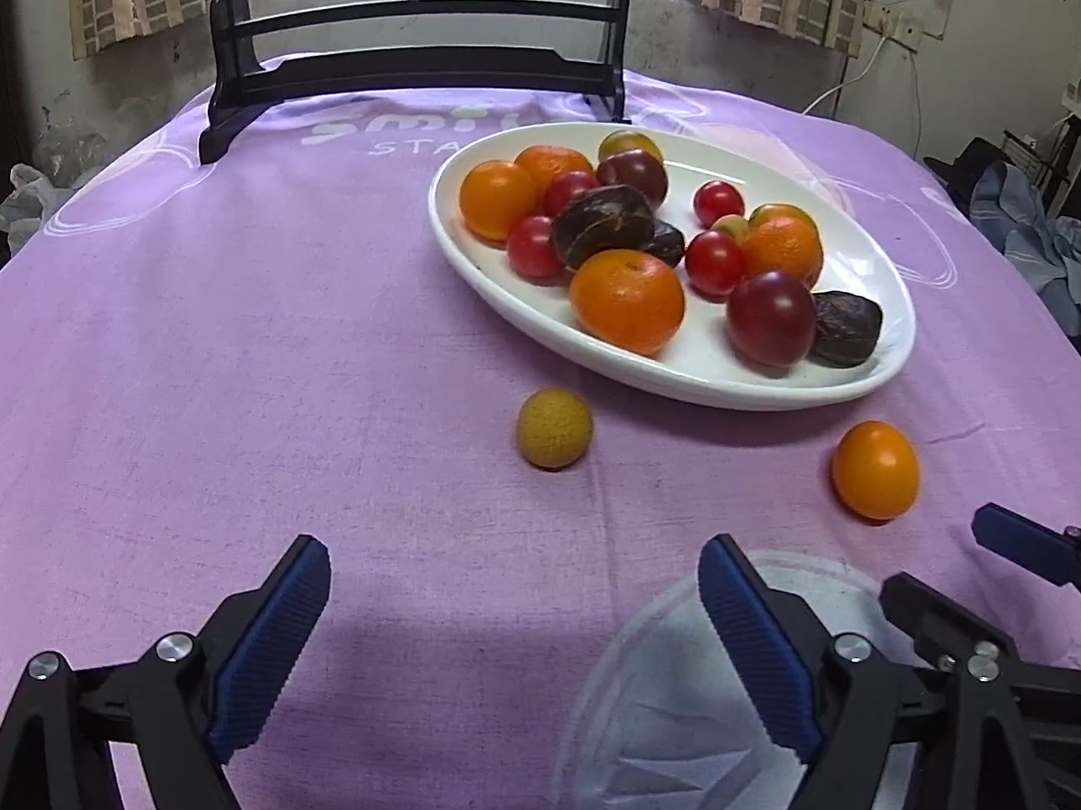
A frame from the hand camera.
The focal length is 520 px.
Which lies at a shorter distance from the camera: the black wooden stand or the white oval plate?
The white oval plate.
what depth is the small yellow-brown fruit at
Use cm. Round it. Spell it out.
Sixteen centimetres.
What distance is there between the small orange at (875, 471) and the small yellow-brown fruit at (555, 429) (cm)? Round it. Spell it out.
Twelve centimetres.
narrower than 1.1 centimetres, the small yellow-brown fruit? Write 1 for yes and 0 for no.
0
